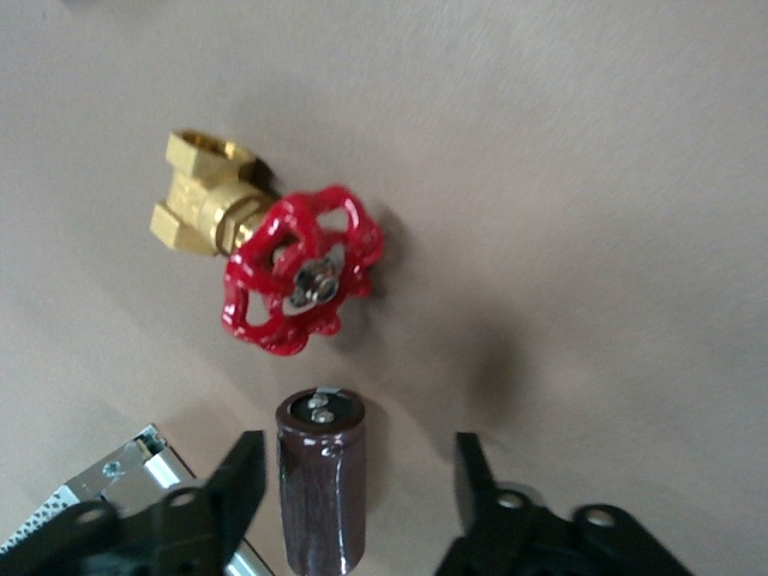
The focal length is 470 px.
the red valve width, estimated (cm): 4.6
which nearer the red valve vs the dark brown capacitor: red valve
